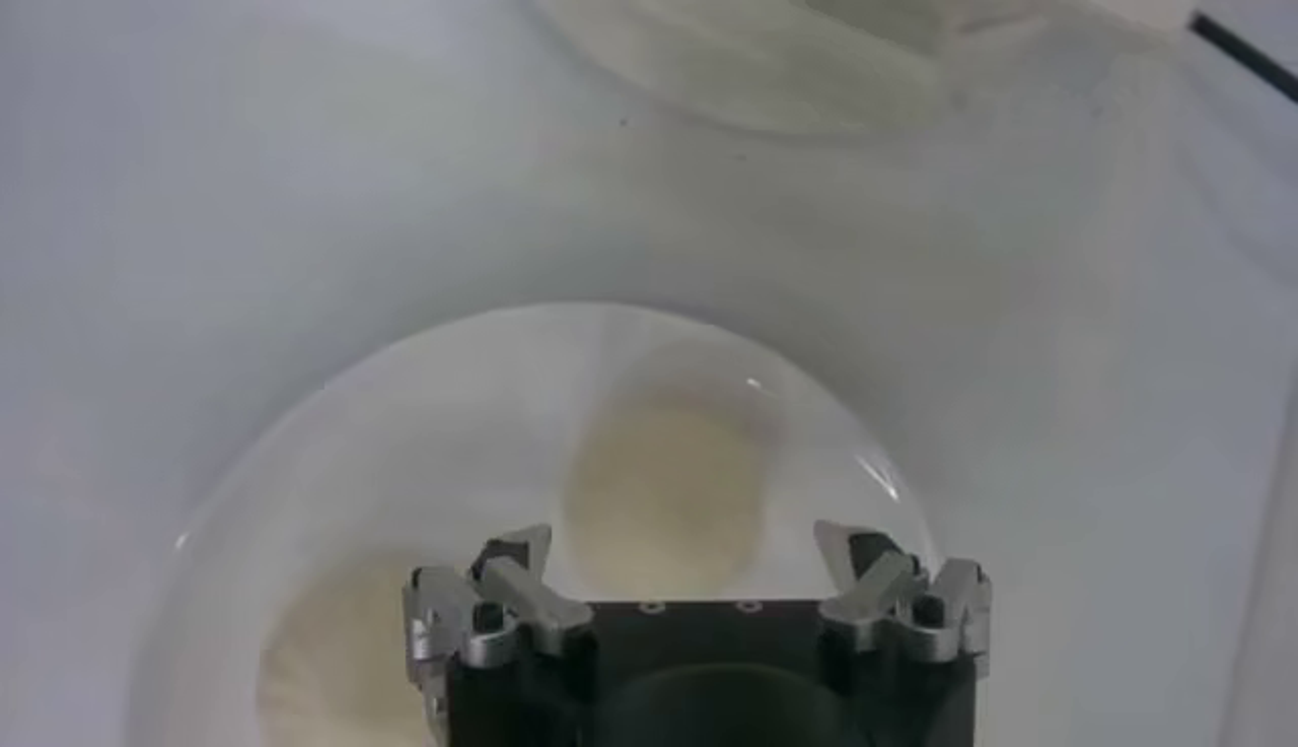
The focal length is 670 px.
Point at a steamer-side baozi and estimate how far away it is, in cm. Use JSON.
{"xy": [668, 490], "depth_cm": 27.2}
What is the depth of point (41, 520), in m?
0.23
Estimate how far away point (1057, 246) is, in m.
0.32
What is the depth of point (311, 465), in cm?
23.5
